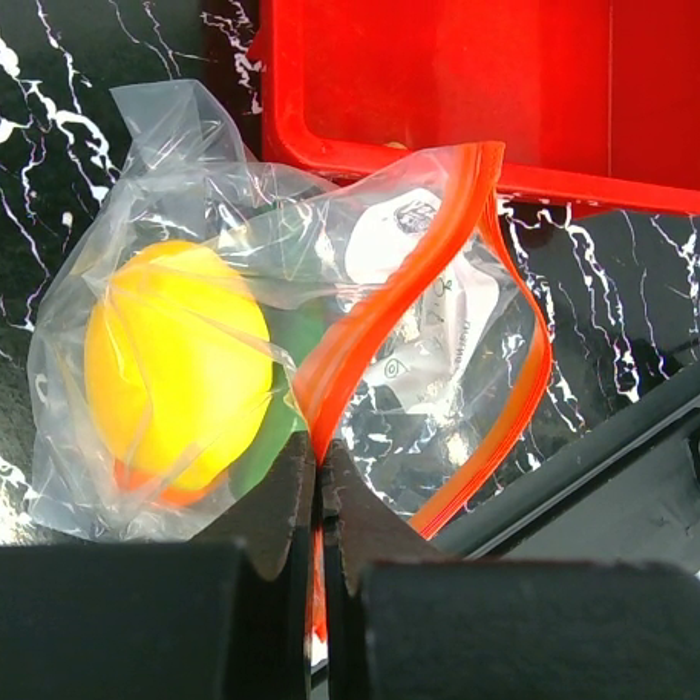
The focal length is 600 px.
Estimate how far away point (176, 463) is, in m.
0.21
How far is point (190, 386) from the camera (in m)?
0.21
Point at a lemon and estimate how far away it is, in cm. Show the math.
Pixel: (178, 363)
Edges: (105, 442), (247, 288)
Size in pixels = sqrt((247 - 105)^2 + (442 - 288)^2) = 209 px
Actual size ≈ 7.6 cm
Depth = focal length * actual size / size in pixels = 600 * 7.6 / 209 = 21.8 cm
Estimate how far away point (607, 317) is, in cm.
43.5
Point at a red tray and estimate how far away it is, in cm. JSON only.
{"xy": [604, 92], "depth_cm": 41.9}
